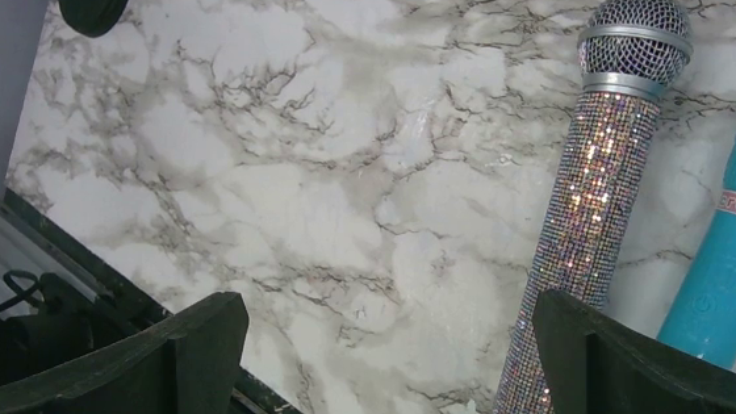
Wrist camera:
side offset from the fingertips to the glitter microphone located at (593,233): right: 9.1 centimeters
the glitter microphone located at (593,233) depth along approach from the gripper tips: 7.2 centimeters
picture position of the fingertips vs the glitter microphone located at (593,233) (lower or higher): lower
